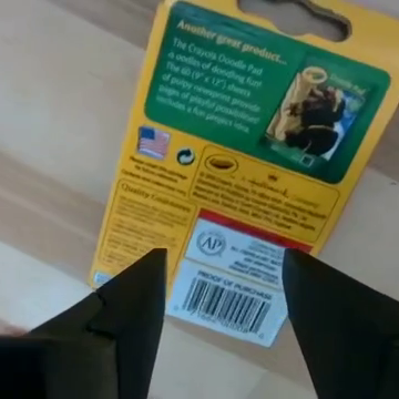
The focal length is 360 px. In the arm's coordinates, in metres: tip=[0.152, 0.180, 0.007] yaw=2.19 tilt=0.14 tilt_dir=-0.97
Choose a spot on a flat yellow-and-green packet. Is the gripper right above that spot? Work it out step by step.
Flat yellow-and-green packet: pixel (257, 133)
Going straight down, the gripper lands at: (228, 245)
Gap right in the picture ≈ 0.007 m
Gap up in the picture ≈ 0.037 m
Picture right, in the arm's axes = (cos(yaw), sin(yaw)) = (cos(2.19), sin(2.19)) = (-0.580, 0.814)
Picture up, in the arm's axes = (-sin(yaw), cos(yaw)) = (-0.814, -0.580)
Move = gap right × picture right + gap up × picture up = 0.007 × (-0.580, 0.814) + 0.037 × (-0.814, -0.580) = (-0.034, -0.016) m
Target = tip + move = (0.152, 0.180) + (-0.034, -0.016) = (0.118, 0.164) m
Length of the move = √((-0.034)² + (-0.016)²) = 0.038 m
Lined up (within 0.02 m)? 0.038 ≥ 0.02, so no
